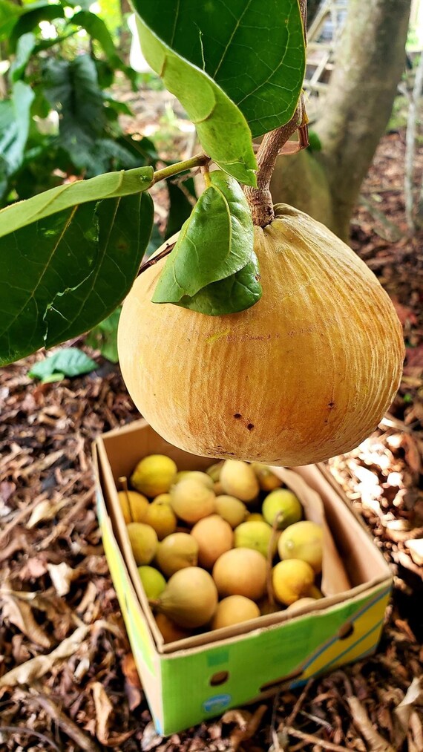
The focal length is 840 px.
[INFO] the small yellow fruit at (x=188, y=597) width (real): 8.0 centimeters
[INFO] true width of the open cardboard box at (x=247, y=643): 40.4 centimeters
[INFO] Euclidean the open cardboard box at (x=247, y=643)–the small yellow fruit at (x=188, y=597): 12.8 centimeters
